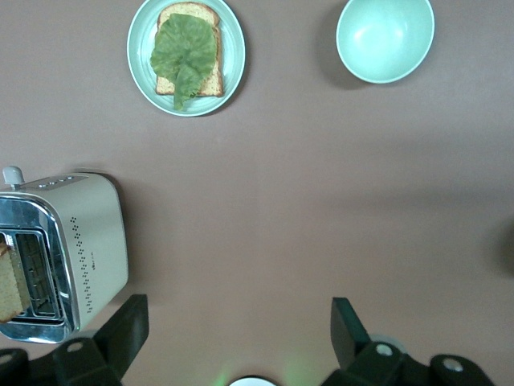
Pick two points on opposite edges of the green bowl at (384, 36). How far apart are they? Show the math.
Actual size ≈ 13.3 cm
Edges: (336, 41), (431, 41)
Size in the image = 431 - 336 = 95 px
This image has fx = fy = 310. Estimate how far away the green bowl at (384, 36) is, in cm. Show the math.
Distance = focal length * actual size / size in the image = 310 * 13.3 / 95 = 43.4 cm
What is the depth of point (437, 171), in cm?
53.5
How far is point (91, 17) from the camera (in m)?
0.531
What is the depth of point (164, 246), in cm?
63.0
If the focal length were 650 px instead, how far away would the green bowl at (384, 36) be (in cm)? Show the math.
Distance = focal length * actual size / size in the image = 650 * 13.3 / 95 = 91.0 cm
